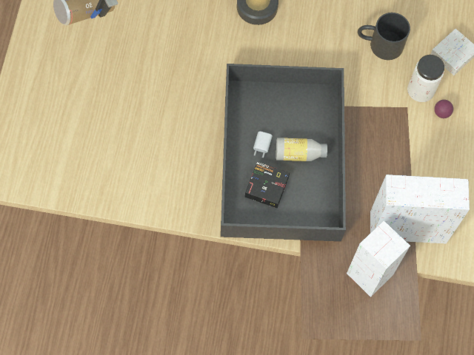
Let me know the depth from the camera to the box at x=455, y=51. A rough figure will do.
8 ft
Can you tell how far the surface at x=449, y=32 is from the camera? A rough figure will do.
8 ft
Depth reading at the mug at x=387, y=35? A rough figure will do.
8 ft
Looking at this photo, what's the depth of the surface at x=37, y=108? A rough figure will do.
8 ft
